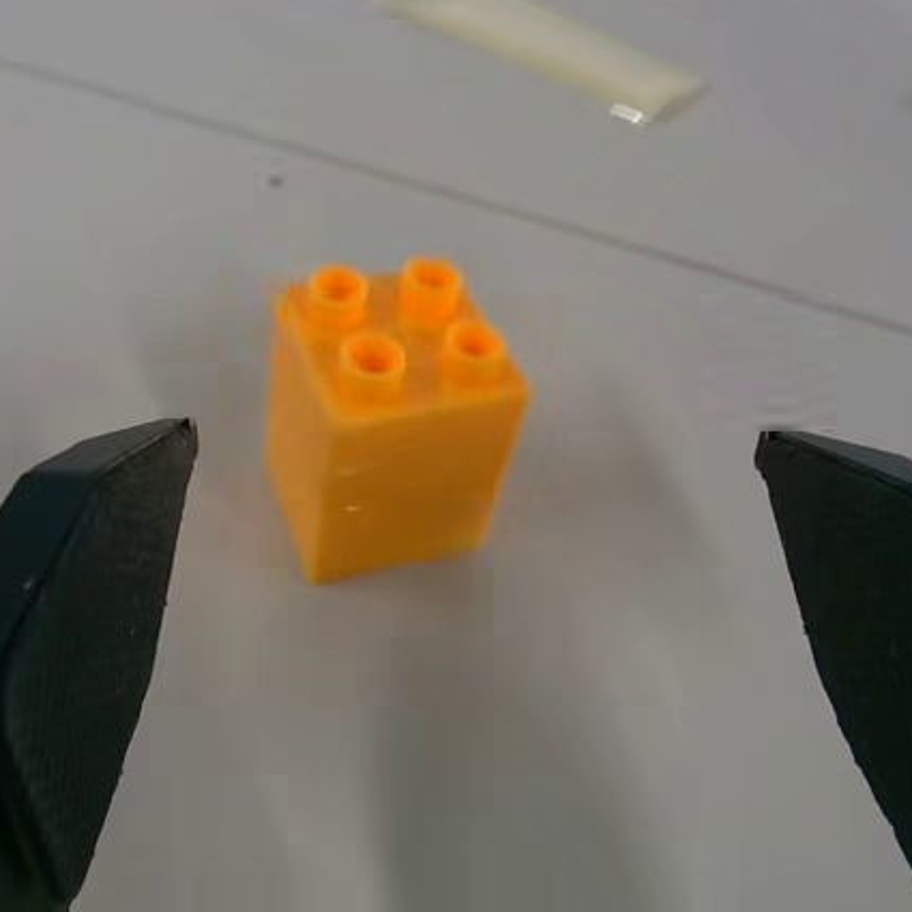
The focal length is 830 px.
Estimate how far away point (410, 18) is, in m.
0.325
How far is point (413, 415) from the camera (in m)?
0.118
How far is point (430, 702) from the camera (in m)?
0.120
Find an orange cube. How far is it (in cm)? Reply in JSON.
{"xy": [398, 398], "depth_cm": 11.9}
